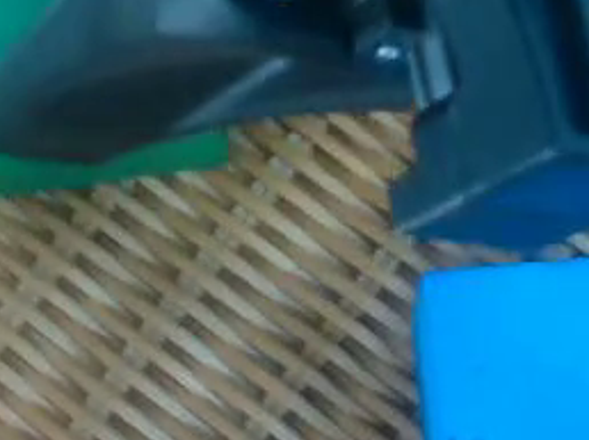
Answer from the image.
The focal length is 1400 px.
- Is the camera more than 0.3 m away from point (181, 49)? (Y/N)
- N.
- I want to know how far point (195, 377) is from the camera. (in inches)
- Roughly 9.8 in.
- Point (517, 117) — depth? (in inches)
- Roughly 4.6 in.
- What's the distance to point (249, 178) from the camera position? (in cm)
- Roughly 25.9 cm.
